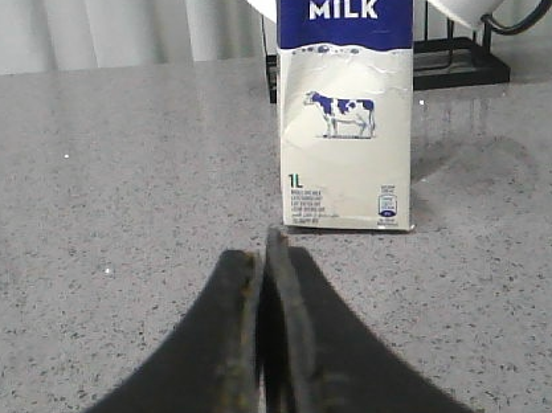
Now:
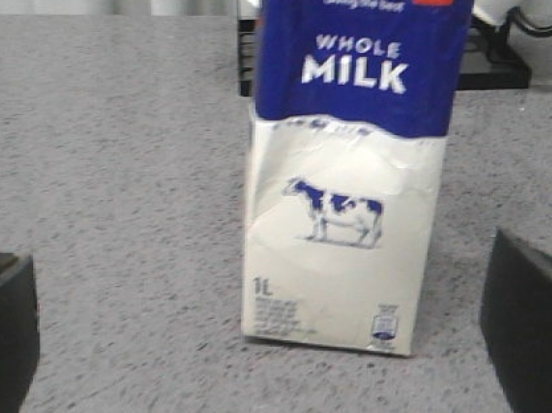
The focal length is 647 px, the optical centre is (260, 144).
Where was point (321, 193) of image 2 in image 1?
[330, 100]
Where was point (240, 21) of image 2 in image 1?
[266, 58]
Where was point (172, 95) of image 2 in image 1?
[216, 108]
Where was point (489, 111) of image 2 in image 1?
[476, 98]
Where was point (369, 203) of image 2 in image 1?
[364, 102]
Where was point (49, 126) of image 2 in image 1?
[121, 132]
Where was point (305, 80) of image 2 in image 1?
[311, 17]
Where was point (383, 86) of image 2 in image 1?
[363, 16]
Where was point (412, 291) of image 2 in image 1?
[403, 173]
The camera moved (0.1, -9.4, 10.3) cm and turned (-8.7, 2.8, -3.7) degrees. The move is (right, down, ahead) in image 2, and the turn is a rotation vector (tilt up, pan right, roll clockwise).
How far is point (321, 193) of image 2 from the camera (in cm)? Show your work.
Match in image 1: (330, 100)
Lens distortion: small
Corrected for the turn = (330, 100) rotated by (8.7, -2.8, 3.7) degrees = (305, 4)
Parallax in y = 4 - 193 = -189 px
Pixels from centre = 4 - 144 = -140 px
Depth = (focal length * move down - pixels from centre * move ahead) / parallax = (647 * (-9.4) - (-140) * 10.3) / (-189) = (-6081.8 - (-1442)) / (-189) = -4639.8 / (-189) = 24.5 cm
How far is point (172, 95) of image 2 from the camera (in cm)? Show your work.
Match in image 1: (216, 108)
Lens distortion: small
Corrected for the turn = (216, 108) rotated by (8.7, -2.8, 3.7) degrees = (189, 4)
Parallax in y = 4 - 95 = -91 px
Pixels from centre = 4 - 144 = -140 px
Depth = (focal length * move down - pixels from centre * move ahead) / parallax = (647 * (-9.4) - (-140) * 10.3) / (-91) = (-6081.8 - (-1442)) / (-91) = -4639.8 / (-91) = 51.0 cm
